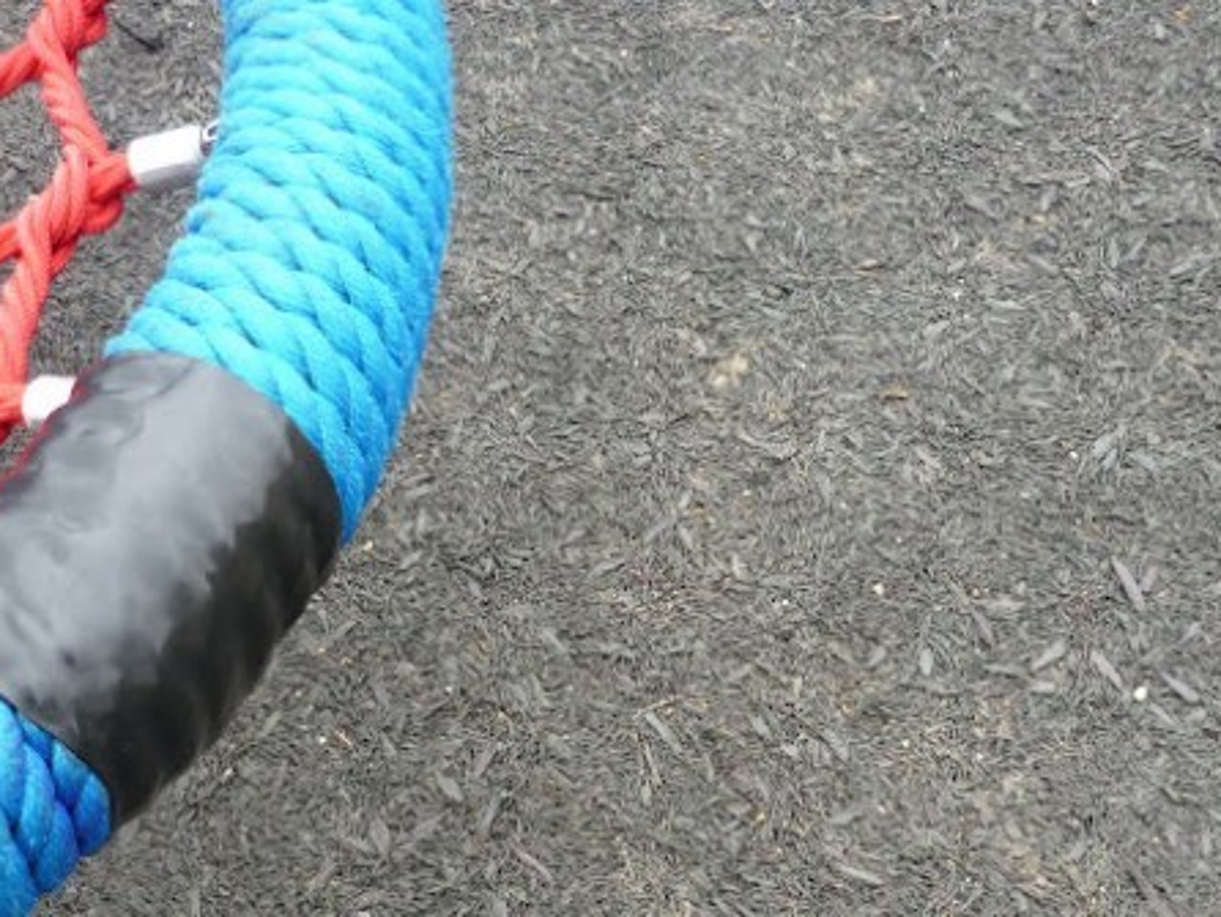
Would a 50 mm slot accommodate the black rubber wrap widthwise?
No
